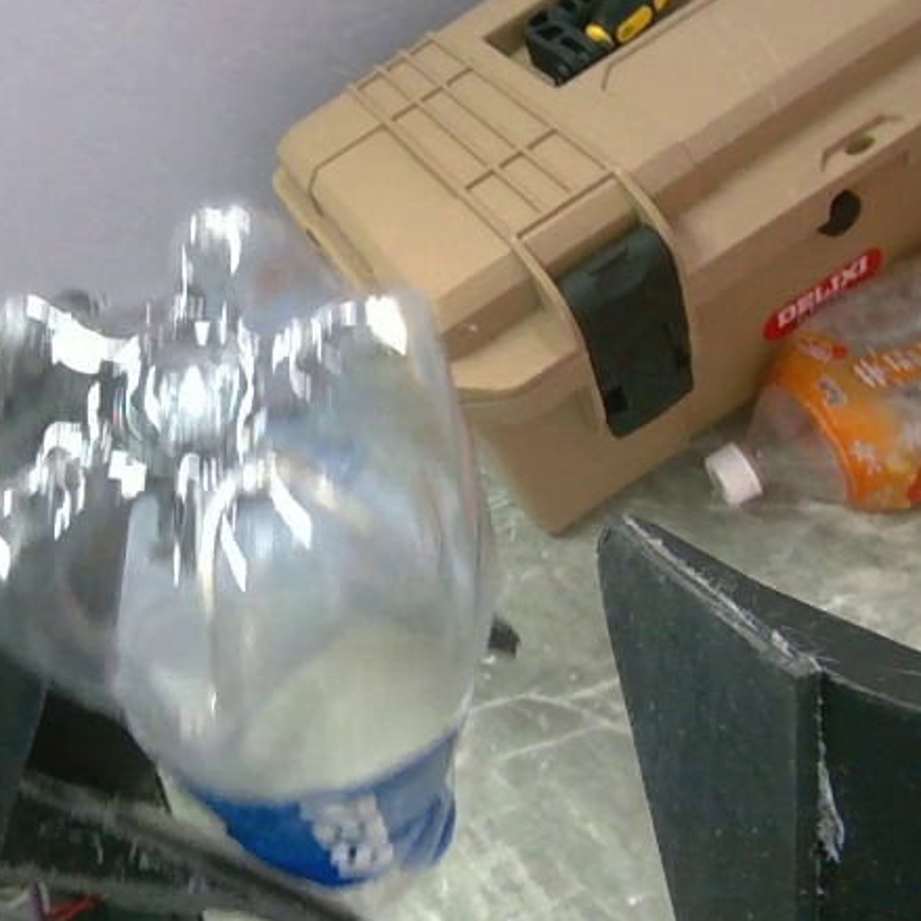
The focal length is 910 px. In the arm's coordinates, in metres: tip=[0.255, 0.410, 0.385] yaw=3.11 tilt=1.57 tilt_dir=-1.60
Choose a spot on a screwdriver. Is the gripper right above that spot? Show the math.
Screwdriver: at (636, 3)
Going straight down, the gripper lands at: (562, 812)
Gap right in the image: about 0.093 m
Gap up in the image: about 0.382 m
Image right, in the arm's axes = (cos(yaw), sin(yaw)) = (cos(3.11), sin(3.11)) = (-1.000, 0.032)
Image up, in the arm's axes = (-sin(yaw), cos(yaw)) = (-0.032, -1.000)
Move = gap right * image right + gap up * image up = 0.093 * (-1.000, 0.032) + 0.382 * (-0.032, -1.000) = (-0.105, -0.379) m
Target = tip + move = (0.255, 0.410) + (-0.105, -0.379) = (0.150, 0.031) m
Distance to move = sqrt((-0.105)^2 + (-0.379)^2) = 0.393 m
Lined up (within 0.02 m)? 0.393 >= 0.02, so no
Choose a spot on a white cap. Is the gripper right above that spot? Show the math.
White cap: at (731, 466)
Going straight down, the gripper lands at: (562, 812)
Gap right in the image: about 0.080 m
Gap up in the image: about 0.215 m
Image right, in the arm's axes = (cos(yaw), sin(yaw)) = (cos(3.11), sin(3.11)) = (-1.000, 0.032)
Image up, in the arm's axes = (-sin(yaw), cos(yaw)) = (-0.032, -1.000)
Move = gap right * image right + gap up * image up = 0.080 * (-1.000, 0.032) + 0.215 * (-0.032, -1.000) = (-0.087, -0.212) m
Target = tip + move = (0.255, 0.410) + (-0.087, -0.212) = (0.168, 0.198) m
Distance to move = sqrt((-0.087)^2 + (-0.212)^2) = 0.229 m
Lined up (within 0.02 m)? 0.229 >= 0.02, so no
